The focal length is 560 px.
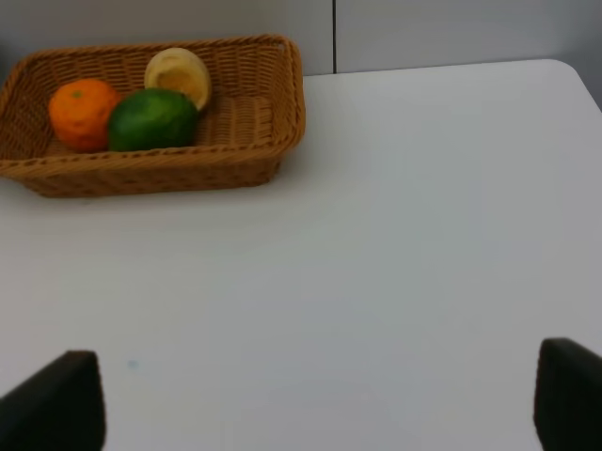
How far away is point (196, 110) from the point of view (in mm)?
571

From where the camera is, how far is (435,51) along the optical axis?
65.4cm

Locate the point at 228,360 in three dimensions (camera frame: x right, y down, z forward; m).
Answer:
(-0.053, 0.096, 0.415)

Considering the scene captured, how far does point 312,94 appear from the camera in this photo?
0.635m

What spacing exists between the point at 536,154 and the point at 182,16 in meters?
0.391

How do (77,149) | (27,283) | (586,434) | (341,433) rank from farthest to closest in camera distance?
(77,149) → (27,283) → (341,433) → (586,434)

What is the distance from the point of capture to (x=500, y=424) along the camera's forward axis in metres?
0.373

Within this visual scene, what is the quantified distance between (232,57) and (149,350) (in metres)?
0.332

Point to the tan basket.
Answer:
(255,141)

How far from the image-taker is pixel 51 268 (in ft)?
1.585

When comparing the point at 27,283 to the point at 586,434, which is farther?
the point at 27,283

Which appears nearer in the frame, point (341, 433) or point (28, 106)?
point (341, 433)

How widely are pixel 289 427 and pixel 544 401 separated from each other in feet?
0.940

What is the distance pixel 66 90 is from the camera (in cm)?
54.8

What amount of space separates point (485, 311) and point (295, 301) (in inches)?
5.70

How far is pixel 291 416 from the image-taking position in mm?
384

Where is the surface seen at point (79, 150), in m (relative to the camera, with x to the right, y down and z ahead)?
(-0.219, -0.078, 0.565)

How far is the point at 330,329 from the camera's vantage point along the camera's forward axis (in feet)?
1.404
